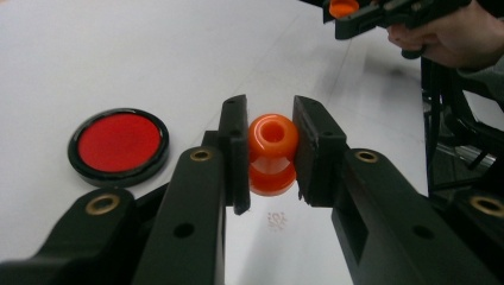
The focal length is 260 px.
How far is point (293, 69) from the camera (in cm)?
31.2
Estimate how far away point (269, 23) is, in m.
0.379
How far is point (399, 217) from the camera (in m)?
0.053
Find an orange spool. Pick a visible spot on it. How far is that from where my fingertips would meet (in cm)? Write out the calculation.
Where the fingertips would meet: at (263, 131), depth: about 10.8 cm
Orange spool: at (271, 130), depth: about 9.6 cm
Forward = object depth - fingertip depth = 9.6 - 10.8 = -1.2 cm
Right of the fingertips: about 0.3 cm
Down from the fingertips: about 0.0 cm
Distance = sqrt(forward^2 + right^2 + down^2) = sqrt((-1.2)^2 + 0.3^2 + 0.0^2) = 1.2 cm
